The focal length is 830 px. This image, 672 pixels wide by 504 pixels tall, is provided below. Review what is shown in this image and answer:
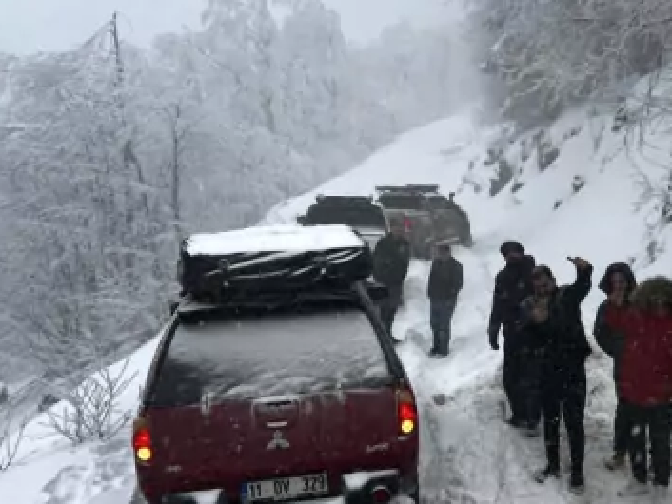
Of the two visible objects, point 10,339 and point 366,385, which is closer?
point 366,385

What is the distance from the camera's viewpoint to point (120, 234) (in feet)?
68.6

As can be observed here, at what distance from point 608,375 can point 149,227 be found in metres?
15.7

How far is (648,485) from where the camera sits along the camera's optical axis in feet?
16.7

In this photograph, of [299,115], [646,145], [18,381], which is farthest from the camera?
[299,115]

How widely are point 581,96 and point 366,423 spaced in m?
16.2

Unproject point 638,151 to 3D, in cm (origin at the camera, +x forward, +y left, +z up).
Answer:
(1472, -552, 184)

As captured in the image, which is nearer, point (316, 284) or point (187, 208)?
point (316, 284)

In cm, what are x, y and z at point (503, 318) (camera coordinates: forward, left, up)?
(666, -137, -54)

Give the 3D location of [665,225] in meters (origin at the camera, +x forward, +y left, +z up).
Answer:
(13.06, -5.37, 0.44)

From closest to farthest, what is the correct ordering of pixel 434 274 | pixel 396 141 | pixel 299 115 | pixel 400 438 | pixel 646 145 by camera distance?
pixel 400 438, pixel 434 274, pixel 646 145, pixel 299 115, pixel 396 141

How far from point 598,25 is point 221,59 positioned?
18157mm

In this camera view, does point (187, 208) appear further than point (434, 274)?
Yes

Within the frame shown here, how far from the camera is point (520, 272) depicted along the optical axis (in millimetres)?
6529

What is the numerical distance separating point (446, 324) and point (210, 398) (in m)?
5.58

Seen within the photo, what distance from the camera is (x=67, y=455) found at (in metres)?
6.66

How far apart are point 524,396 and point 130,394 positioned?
4.79 metres

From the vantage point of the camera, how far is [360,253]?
18.7 feet

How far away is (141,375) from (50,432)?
3.82 feet

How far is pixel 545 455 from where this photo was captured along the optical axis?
5702mm

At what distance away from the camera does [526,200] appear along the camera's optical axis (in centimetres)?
2150

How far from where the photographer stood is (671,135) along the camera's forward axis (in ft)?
47.2

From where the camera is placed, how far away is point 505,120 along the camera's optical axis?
87.5ft
